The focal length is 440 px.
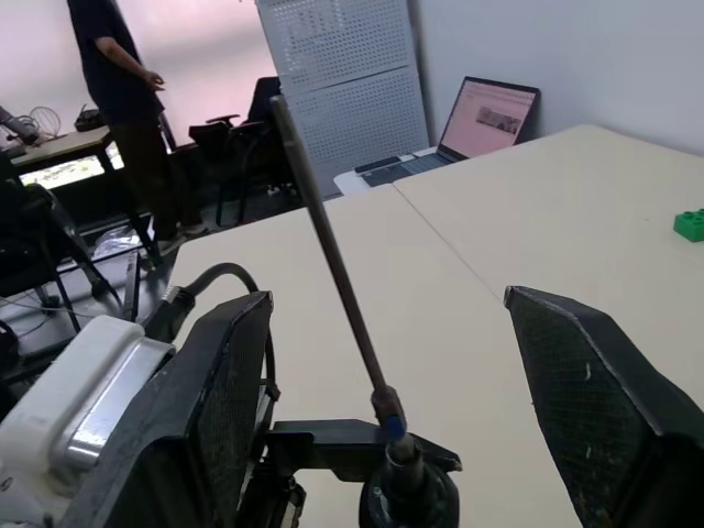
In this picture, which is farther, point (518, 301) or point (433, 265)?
point (433, 265)

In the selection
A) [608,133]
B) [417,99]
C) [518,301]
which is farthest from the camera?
[417,99]

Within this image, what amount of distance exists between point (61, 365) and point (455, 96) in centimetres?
128.6

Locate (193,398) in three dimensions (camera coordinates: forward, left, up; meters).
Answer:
(0.063, 0.023, -0.020)

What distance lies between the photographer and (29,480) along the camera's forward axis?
0.11 m

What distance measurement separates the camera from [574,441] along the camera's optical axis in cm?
7.5

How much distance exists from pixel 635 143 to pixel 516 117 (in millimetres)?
300

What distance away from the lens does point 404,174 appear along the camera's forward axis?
1134 millimetres

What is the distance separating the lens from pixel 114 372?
4.72 inches

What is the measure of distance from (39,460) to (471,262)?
1.547ft

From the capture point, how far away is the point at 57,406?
0.11m

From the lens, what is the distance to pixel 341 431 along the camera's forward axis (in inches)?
6.19

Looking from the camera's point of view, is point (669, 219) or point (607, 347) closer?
point (607, 347)

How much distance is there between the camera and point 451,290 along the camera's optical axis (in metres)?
0.48

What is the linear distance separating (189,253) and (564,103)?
2.526 ft

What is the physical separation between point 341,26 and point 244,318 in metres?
1.43

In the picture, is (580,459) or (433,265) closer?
(580,459)

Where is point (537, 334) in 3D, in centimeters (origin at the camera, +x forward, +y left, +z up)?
(9.0, -3.9, -1.4)

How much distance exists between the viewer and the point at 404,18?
1309 mm

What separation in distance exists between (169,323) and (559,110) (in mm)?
930

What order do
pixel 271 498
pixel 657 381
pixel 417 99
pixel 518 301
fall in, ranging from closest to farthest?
pixel 657 381 < pixel 518 301 < pixel 271 498 < pixel 417 99

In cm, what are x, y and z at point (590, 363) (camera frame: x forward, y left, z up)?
(7.0, -4.0, -1.6)

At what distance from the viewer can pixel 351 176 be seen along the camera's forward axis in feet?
3.98
